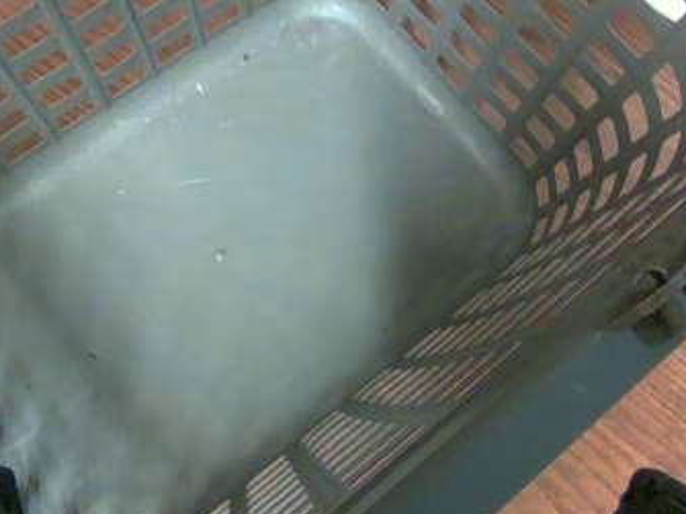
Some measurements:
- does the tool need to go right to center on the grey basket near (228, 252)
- no
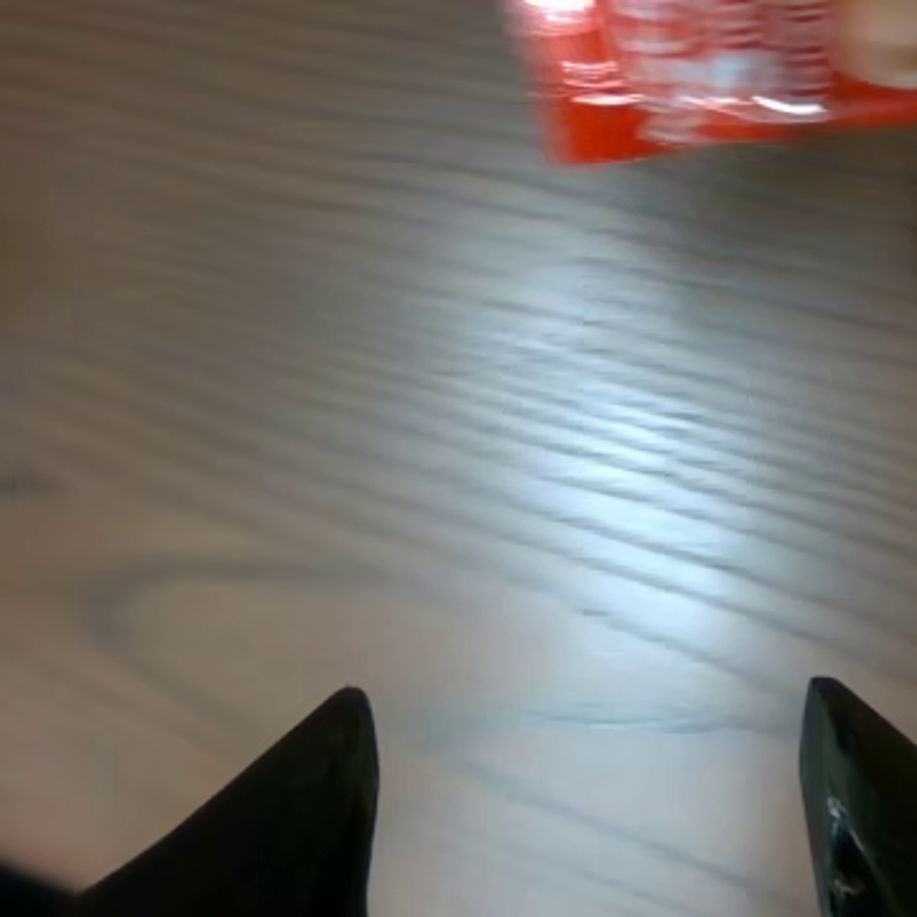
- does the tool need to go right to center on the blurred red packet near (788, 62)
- yes
